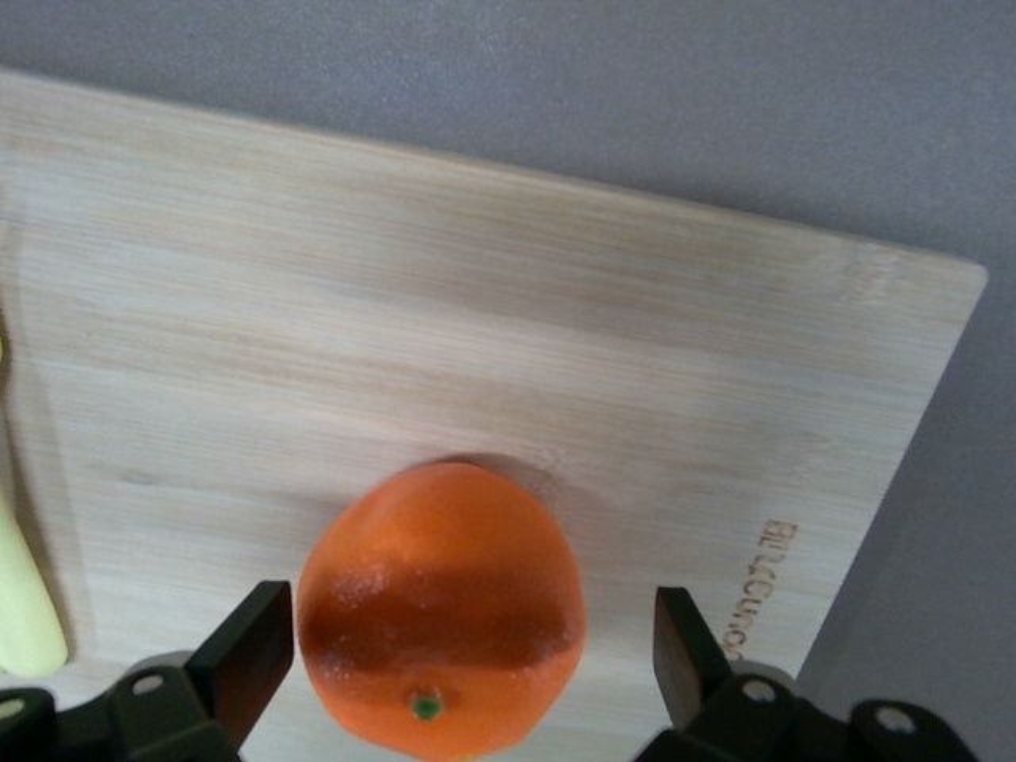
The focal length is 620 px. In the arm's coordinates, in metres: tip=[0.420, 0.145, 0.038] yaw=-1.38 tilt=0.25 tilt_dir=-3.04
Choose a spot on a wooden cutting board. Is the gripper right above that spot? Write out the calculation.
Wooden cutting board: pixel (478, 334)
Spot straight below the gripper: (474, 620)
Offset right in the picture ≈ 0.002 m
Offset up in the picture ≈ 0.072 m
Picture right, in the arm's axes = (cos(yaw), sin(yaw)) = (cos(-1.38), sin(-1.38)) = (0.190, -0.982)
Picture up, in the arm's axes = (-sin(yaw), cos(yaw)) = (0.982, 0.190)
Move = offset right · picture right + offset up · picture up = 0.002 · (0.190, -0.982) + 0.072 · (0.982, 0.190) = (0.071, 0.012) m
Target = tip + move = (0.420, 0.145) + (0.071, 0.012) = (0.491, 0.157) m
Length of the move = √(0.071² + 0.012²) = 0.072 m
Lined up (within 0.02 m)? 0.072 ≥ 0.02, so no
